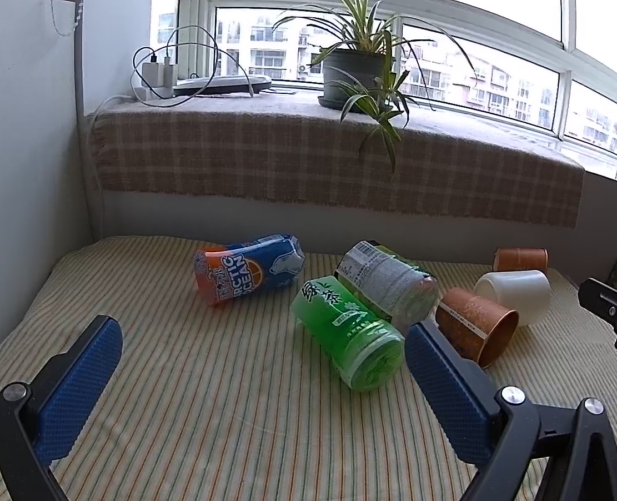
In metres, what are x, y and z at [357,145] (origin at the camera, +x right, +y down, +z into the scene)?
(0.077, -0.156, 0.495)

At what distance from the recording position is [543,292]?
0.370m

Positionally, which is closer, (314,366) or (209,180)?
(314,366)

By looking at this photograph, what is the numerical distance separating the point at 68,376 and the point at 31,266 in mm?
450

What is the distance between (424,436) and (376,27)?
2.226ft

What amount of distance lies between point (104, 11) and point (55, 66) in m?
0.167

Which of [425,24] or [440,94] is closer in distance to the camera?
[425,24]

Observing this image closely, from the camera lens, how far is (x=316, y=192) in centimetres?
52.8

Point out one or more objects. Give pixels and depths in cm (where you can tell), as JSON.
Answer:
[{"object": "green bottle", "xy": [349, 337], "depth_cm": 29.5}, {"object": "potted plant", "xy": [357, 76]}, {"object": "orange-blue bottle", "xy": [246, 267], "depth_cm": 38.1}, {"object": "clear bottle", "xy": [390, 284]}]

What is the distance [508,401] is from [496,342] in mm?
347

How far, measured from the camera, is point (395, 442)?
0.258 meters

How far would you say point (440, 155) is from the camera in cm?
50.6

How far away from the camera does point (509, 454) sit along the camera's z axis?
0.170ft

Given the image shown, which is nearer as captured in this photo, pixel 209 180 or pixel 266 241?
pixel 266 241

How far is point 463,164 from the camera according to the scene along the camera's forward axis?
0.514 meters

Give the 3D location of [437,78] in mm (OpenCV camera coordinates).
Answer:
(542, -672, 1187)

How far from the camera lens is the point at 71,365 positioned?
70mm

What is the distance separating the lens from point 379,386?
0.315m
